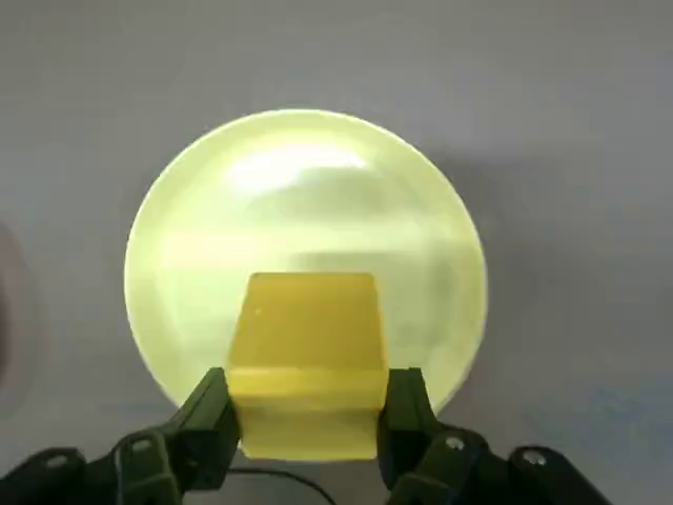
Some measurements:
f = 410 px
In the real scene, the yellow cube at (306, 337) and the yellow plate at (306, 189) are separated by 10.5 centimeters, point to point.
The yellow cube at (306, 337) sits 12.7 centimeters from the camera.
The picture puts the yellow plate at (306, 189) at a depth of 21.2 centimeters.
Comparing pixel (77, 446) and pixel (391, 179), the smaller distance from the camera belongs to pixel (391, 179).
